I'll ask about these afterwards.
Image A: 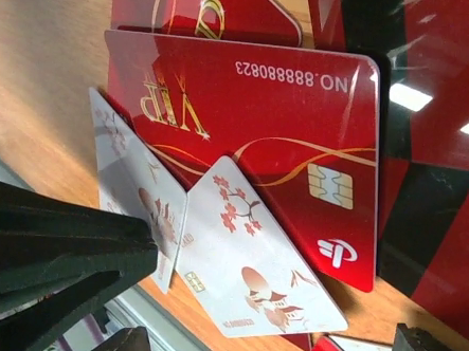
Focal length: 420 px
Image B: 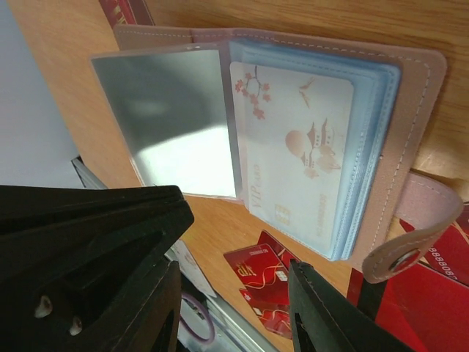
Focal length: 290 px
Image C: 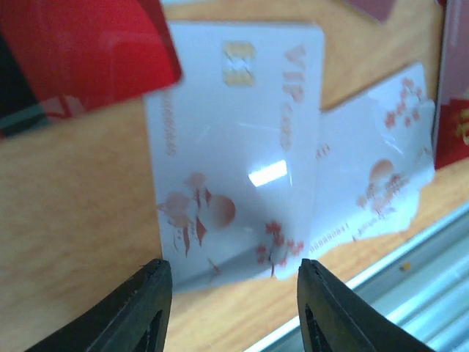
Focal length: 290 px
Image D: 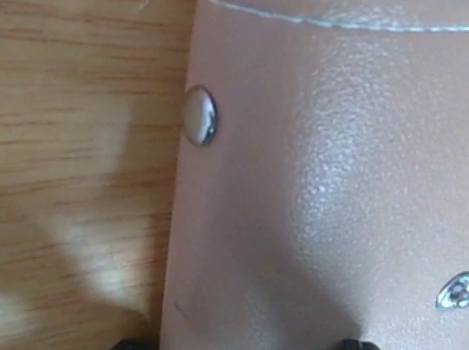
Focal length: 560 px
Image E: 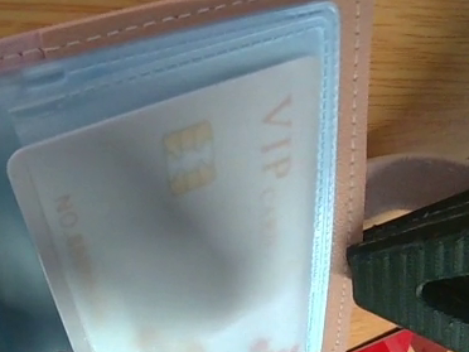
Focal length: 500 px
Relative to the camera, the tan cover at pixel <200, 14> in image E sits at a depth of 7.8 cm.
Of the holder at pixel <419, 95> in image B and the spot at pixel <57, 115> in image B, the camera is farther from the spot at pixel <57, 115> in image B.
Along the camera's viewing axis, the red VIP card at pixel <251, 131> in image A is 9.7 cm out.
